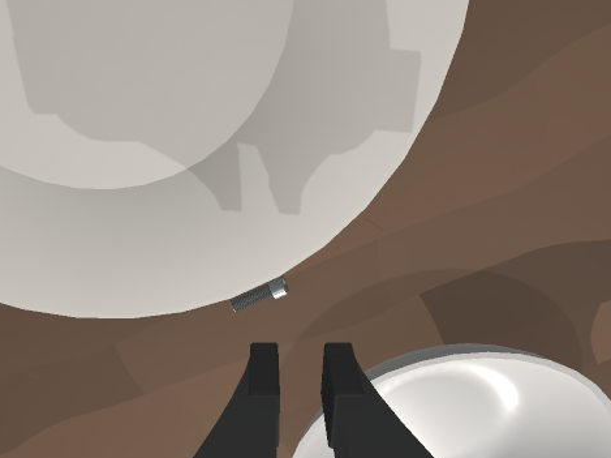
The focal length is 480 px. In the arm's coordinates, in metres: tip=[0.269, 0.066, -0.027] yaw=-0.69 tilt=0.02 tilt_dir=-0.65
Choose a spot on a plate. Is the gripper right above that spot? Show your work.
Plate: pixel (164, 77)
Where the gripper would land: (286, 259)
Gap right in the picture ≈ -0.042 m
Gap up in the picture ≈ 0.065 m
Picture right, in the arm's axes = (cos(yaw), sin(yaw)) = (cos(-0.69), sin(-0.69)) = (0.771, -0.637)
Picture up, in the arm's axes = (-sin(yaw), cos(yaw)) = (0.637, 0.771)
Move = gap right × picture right + gap up × picture up = -0.042 × (0.771, -0.637) + 0.065 × (0.637, 0.771) = (0.009, 0.077) m
Goal = tip + move = (0.269, 0.066) + (0.009, 0.077) = (0.278, 0.143) m
Length of the move = √(0.009² + 0.077²) = 0.078 m
Lined up (within 0.02 m)? 0.078 ≥ 0.02, so no
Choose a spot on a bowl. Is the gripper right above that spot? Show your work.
Bowl: pixel (482, 436)
Where the gripper would land: (286, 259)
Gap right in the picture ≈ 0.106 m
Gap up in the picture ≈ -0.112 m
Picture right, in the arm's axes = (cos(yaw), sin(yaw)) = (cos(-0.69), sin(-0.69)) = (0.771, -0.637)
Picture up, in the arm's axes = (-sin(yaw), cos(yaw)) = (0.637, 0.771)
Move = gap right × picture right + gap up × picture up = 0.106 × (0.771, -0.637) + (-0.112) × (0.637, 0.771) = (0.010, -0.154) m
Goal = tip + move = (0.269, 0.066) + (0.010, -0.154) = (0.279, -0.088) m
Length of the move = √(0.010² + (-0.154)²) = 0.154 m
Lined up (within 0.02 m)? 0.154 ≥ 0.02, so no
